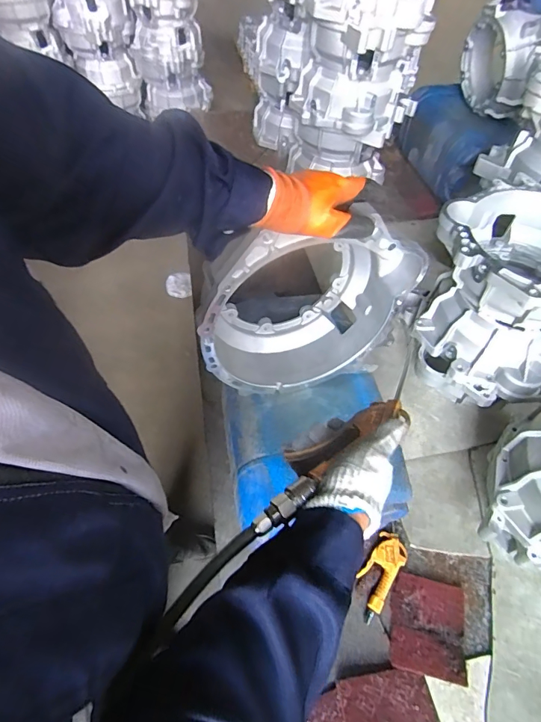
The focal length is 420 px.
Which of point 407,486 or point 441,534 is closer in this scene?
point 407,486

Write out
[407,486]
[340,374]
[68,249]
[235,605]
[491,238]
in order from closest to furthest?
[235,605] < [68,249] < [407,486] < [340,374] < [491,238]

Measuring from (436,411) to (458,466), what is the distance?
136 mm

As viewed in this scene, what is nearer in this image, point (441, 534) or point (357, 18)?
point (441, 534)

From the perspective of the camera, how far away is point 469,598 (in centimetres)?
78.5

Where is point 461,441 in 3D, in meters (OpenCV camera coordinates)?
(0.435, 0.183, 0.962)

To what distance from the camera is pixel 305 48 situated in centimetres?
136.1

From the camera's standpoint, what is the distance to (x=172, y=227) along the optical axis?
16.58 inches

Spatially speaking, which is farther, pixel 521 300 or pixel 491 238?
pixel 491 238

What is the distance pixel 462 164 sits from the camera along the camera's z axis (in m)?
1.320

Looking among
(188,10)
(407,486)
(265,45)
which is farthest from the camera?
(188,10)

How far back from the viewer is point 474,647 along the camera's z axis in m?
0.744

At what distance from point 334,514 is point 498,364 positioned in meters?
0.675

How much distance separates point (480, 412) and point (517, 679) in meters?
0.516

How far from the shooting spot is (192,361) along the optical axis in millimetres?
1540

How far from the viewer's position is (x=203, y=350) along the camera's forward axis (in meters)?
0.613

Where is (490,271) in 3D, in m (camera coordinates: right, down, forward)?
(0.379, -0.154, 0.727)

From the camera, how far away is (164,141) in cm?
35.3

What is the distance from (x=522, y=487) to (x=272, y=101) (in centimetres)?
149.5

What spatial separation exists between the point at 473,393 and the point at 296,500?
26.40 inches

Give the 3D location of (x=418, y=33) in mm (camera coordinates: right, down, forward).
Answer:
(380, -843, 1086)

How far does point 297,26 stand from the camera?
4.434ft

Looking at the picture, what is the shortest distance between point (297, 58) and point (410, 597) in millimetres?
1563
